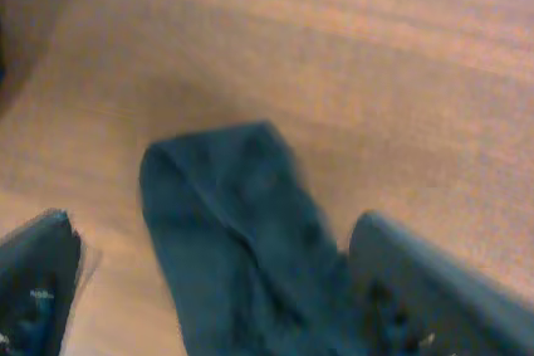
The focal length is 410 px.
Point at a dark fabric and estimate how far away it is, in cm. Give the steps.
Pixel: (254, 266)
Edge pixels: (173, 298), (335, 248)
Span in pixels = sqrt((335 - 173)^2 + (298 - 248)^2) = 170 px
Actual span ≈ 15.2 cm
Depth = focal length * actual span / span in pixels = 410 * 15.2 / 170 = 36.7 cm
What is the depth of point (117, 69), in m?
0.474
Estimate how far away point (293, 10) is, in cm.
48.2
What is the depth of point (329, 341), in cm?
33.8
